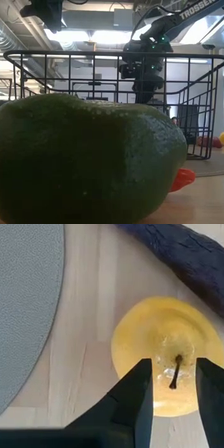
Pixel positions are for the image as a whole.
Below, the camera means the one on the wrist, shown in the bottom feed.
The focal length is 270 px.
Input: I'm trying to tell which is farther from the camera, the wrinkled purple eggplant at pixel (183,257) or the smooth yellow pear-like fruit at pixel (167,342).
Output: That's the wrinkled purple eggplant.
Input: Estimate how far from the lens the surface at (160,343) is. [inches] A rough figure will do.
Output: Maybe 5 in.
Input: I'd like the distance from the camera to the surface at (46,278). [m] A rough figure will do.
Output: Depth: 0.20 m.
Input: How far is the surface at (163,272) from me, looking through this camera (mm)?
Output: Roughly 195 mm.
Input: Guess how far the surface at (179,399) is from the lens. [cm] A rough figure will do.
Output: The depth is 14 cm.
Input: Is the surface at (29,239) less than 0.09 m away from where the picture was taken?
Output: No
